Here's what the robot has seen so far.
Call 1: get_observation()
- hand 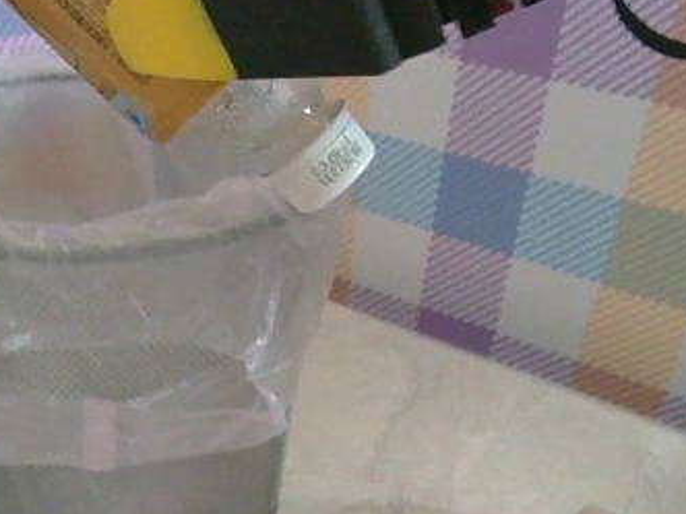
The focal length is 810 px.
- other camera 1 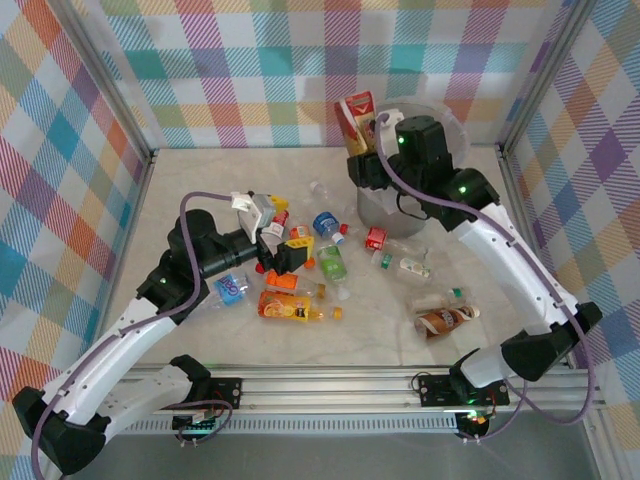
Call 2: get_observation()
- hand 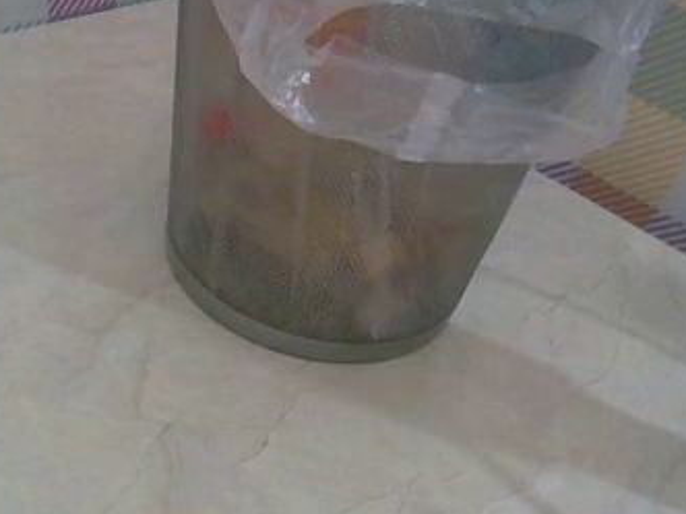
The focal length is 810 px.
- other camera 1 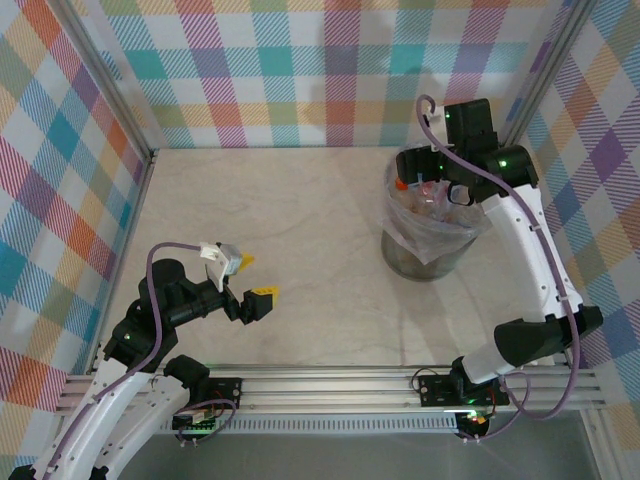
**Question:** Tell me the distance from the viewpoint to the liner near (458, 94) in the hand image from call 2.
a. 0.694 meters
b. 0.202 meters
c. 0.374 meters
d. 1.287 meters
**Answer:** c. 0.374 meters

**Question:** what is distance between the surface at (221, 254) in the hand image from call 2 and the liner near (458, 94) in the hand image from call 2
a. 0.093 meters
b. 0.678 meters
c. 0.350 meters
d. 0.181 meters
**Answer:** d. 0.181 meters

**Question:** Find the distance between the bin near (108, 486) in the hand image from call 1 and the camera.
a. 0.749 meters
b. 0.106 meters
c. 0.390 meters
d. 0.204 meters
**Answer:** c. 0.390 meters

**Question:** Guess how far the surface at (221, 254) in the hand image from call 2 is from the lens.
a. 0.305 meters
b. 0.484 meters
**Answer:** b. 0.484 meters

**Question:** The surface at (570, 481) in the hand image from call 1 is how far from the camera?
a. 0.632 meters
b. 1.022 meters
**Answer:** a. 0.632 meters

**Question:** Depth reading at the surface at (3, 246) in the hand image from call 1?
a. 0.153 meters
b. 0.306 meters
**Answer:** b. 0.306 meters

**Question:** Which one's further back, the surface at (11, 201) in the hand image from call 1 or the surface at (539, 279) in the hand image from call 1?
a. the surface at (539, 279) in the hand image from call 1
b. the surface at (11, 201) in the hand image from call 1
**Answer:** a. the surface at (539, 279) in the hand image from call 1

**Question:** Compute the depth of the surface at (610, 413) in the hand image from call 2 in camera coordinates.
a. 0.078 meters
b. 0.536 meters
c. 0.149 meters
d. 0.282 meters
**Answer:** b. 0.536 meters

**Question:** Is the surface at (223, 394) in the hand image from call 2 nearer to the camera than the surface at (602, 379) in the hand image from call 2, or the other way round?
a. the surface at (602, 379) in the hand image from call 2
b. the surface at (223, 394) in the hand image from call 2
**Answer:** b. the surface at (223, 394) in the hand image from call 2

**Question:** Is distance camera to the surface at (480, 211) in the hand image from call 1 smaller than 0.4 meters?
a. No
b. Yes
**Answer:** a. No

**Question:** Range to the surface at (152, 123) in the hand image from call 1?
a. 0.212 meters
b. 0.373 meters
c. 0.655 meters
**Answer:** a. 0.212 meters

